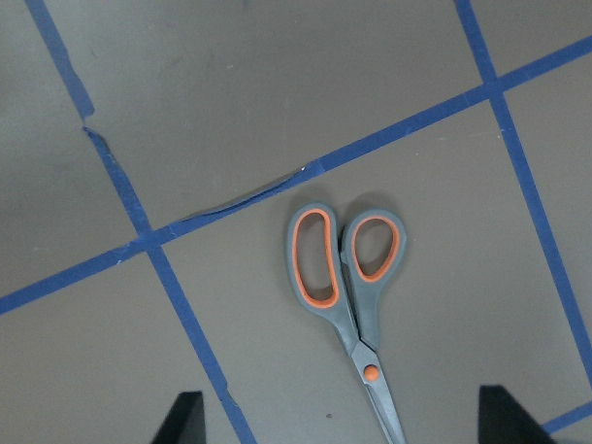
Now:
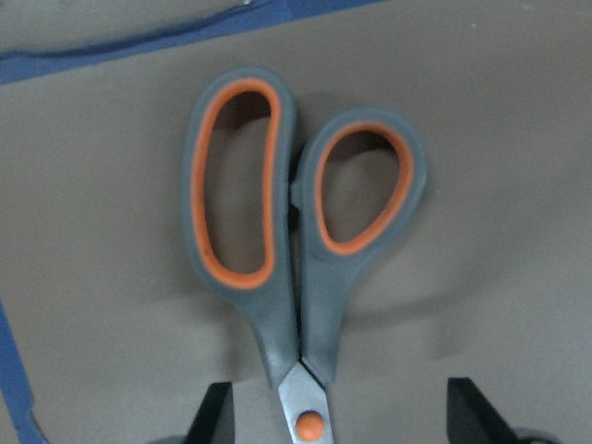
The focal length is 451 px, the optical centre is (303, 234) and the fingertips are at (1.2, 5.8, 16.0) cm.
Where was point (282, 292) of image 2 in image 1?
[345, 306]
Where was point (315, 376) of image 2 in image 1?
[369, 346]
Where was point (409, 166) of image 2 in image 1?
[396, 234]
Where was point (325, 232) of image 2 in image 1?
[361, 273]
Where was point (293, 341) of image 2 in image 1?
[355, 330]
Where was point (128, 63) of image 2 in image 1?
[249, 209]
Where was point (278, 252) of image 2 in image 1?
[340, 286]
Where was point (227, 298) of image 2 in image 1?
[319, 313]
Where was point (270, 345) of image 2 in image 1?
[343, 334]
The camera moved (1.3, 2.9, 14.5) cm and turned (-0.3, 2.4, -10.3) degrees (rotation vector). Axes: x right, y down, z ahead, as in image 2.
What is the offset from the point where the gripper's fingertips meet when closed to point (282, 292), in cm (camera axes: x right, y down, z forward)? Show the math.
Match in image 1: (345, 306)
Lens distortion: small
With the camera's turn undone = (345, 306) rotated by (0.3, -2.4, 10.3) degrees = (313, 308)
Shift in x = 313 − 282 = 31 px
Pixels from centre = 313 − 303 = 10 px
Depth = (focal length × move right − pixels from centre × move ahead) / shift = (451 × 1.3 − 10 × 14.5) / 31 = (586.3 − 145) / 31 = 441.3 / 31 = 14.2 cm
Right of the camera = (x − centre x) × depth / focal length = (282 − 303) × 14.2 / 451 = -0.7 cm
Down from the camera = (y − centre y) × depth / focal length = (292 − 234) × 14.2 / 451 = 1.8 cm
From the fingertips = (right, down, depth) − fingertips = (-0.7, 1.8, 14.2) − (1.2, 5.8, 16.0) = (-1.9, -4.0, -1.8) cm
If I closed now, would that point be between the fingertips? no
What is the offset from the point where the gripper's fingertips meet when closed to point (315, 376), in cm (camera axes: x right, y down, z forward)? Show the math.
Match in image 1: (369, 346)
Lens distortion: small
With the camera's turn undone = (369, 346) rotated by (0.3, -2.4, 10.3) degrees = (329, 351)
Shift in y = 351 − 376 = -25 px
Pixels from centre = 351 − 234 = 117 px
Depth = (focal length × move down − pixels from centre × move ahead) / shift = (451 × 2.9 − 117 × 14.5) / (-25) = (1307.9 − 1696.5) / (-25) = -388.6 / (-25) = 15.5 cm
Right of the camera = (x − centre x) × depth / focal length = (315 − 303) × 15.5 / 451 = 0.4 cm
Down from the camera = (y − centre y) × depth / focal length = (376 − 234) × 15.5 / 451 = 4.9 cm
From the fingertips = (right, down, depth) − fingertips = (0.4, 4.9, 15.5) − (1.2, 5.8, 16.0) = (-0.8, -0.9, -0.5) cm
If I closed now, would that point be between the fingertips? yes
